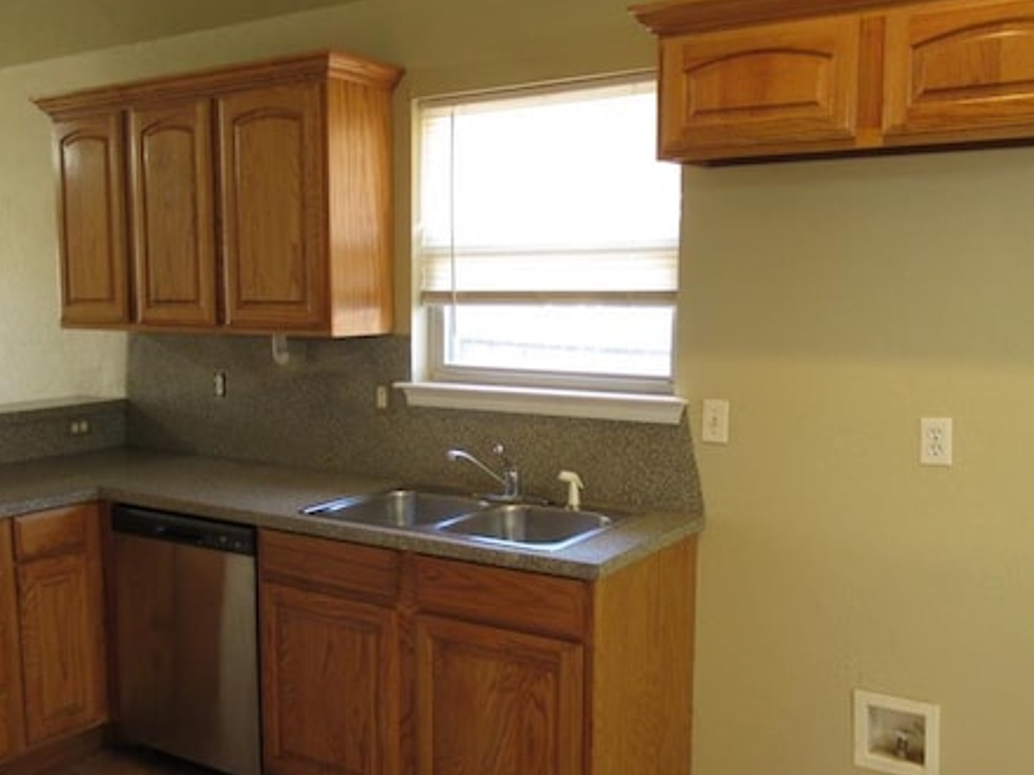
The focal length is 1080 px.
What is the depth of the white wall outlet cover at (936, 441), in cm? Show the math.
Edges: (936, 417), (936, 466)
Actual span ~ 11.7 cm
Apparent span = 466 - 417 = 49 px
Depth = focal length * actual span / apparent span = 1080 * 11.7 / 49 = 257.9 cm
